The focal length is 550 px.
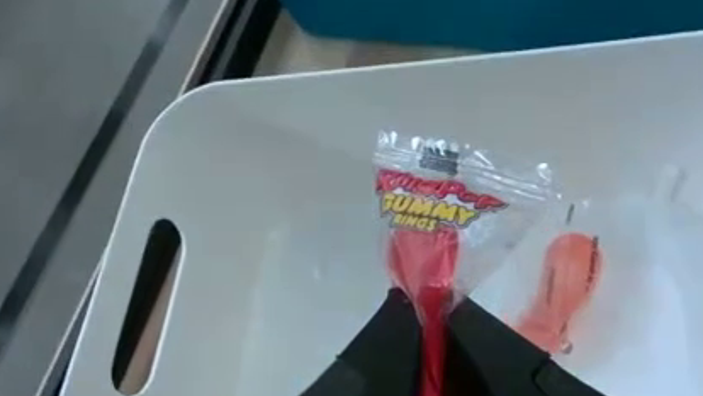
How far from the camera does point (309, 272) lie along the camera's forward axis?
0.749 feet

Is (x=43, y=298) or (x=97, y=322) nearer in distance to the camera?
(x=97, y=322)

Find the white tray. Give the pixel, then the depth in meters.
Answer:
[508,67], 0.157 meters

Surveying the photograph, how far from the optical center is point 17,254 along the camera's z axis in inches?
60.22

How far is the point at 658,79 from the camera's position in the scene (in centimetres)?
15.0

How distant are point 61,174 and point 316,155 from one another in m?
1.644

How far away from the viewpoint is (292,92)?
7.09 inches

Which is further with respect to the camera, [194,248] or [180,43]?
[180,43]

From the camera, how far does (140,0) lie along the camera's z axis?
6.272ft

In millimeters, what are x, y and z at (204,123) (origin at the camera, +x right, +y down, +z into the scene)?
(-50, -25, 190)

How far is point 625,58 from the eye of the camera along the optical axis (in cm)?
14.7

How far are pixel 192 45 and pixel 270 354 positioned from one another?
5.447 ft

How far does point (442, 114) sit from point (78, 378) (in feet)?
0.433

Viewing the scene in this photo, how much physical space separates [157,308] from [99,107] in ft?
5.598

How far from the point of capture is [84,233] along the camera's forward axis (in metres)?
1.491

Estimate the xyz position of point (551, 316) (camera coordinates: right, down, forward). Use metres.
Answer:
(0.069, 0.041, 0.185)

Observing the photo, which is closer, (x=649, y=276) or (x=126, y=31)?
(x=649, y=276)

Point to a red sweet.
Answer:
(425, 221)

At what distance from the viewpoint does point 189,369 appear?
189 millimetres
